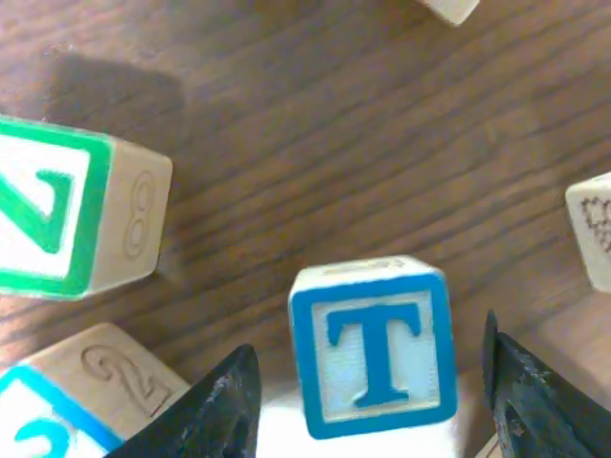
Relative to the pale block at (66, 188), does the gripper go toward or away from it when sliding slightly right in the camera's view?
Away from.

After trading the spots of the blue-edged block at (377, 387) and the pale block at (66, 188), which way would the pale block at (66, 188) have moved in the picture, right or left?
Right.

